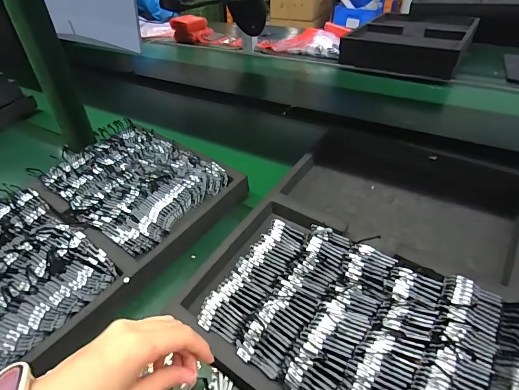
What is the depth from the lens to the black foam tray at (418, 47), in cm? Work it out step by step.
Edges: (340, 43), (468, 48)
Actual size parallel to the image plane ≈ 36.8 cm
Size in the image = sqrt((468 - 340)^2 + (48 - 43)^2) = 128 px
Focal length ≈ 330 px
Distance from the camera = focal length * actual size / size in the image = 330 * 36.8 / 128 = 94.9 cm
